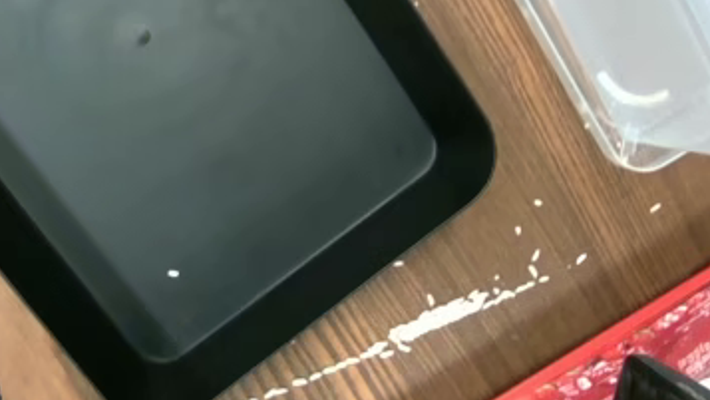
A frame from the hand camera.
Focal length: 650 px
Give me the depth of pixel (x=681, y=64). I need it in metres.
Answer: 0.245 metres
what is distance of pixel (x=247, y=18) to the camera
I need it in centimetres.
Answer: 28.0 centimetres
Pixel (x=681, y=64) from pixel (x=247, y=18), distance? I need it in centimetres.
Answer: 17.4 centimetres
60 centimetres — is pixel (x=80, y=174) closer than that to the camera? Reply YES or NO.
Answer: YES
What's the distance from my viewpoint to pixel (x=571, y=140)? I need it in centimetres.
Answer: 32.7 centimetres
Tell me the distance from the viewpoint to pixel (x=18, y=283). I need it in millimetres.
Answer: 242 millimetres
